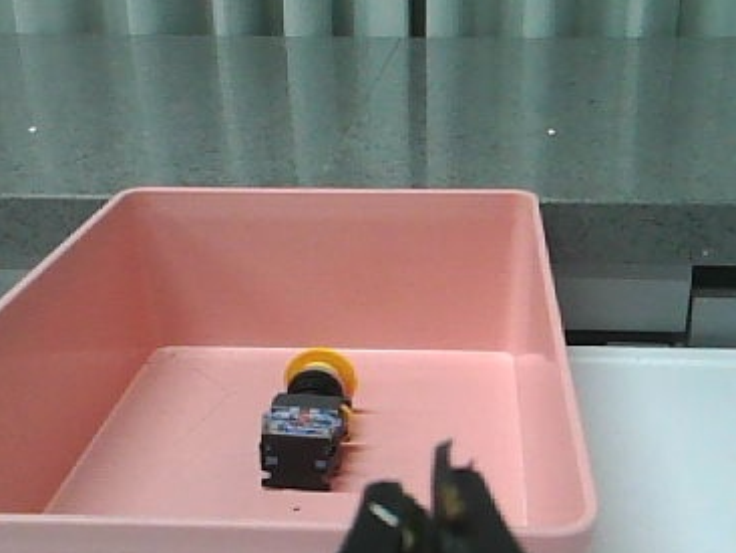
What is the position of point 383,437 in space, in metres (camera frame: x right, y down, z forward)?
(0.008, 0.082, 0.503)

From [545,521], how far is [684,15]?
3.048ft

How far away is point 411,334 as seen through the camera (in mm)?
586

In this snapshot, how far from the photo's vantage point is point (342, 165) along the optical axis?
64.3 cm

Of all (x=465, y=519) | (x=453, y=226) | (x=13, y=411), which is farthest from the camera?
(x=453, y=226)

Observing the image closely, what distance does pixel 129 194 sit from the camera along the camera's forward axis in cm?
56.9

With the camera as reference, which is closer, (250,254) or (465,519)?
(465,519)

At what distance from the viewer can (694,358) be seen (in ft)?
1.894

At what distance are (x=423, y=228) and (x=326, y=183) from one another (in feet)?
0.247

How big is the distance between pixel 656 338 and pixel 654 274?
45mm

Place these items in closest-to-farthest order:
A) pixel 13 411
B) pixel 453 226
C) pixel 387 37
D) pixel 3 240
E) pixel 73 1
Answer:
1. pixel 13 411
2. pixel 453 226
3. pixel 3 240
4. pixel 387 37
5. pixel 73 1

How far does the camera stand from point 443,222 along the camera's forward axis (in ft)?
1.828

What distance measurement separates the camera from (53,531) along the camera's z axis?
0.936 feet

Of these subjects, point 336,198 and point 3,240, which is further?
point 3,240

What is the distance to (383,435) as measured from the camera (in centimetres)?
50.5

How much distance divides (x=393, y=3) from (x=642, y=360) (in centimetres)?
69.4

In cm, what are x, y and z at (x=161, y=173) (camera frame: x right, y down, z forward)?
(-13.0, -6.5, 63.1)

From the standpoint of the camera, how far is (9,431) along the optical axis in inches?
16.78

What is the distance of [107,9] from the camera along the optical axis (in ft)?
4.004

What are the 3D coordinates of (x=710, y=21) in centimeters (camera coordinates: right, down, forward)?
(39.9, -29.7, 114.4)

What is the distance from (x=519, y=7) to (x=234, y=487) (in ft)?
2.705

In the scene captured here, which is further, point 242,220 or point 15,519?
point 242,220

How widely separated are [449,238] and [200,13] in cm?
76.2
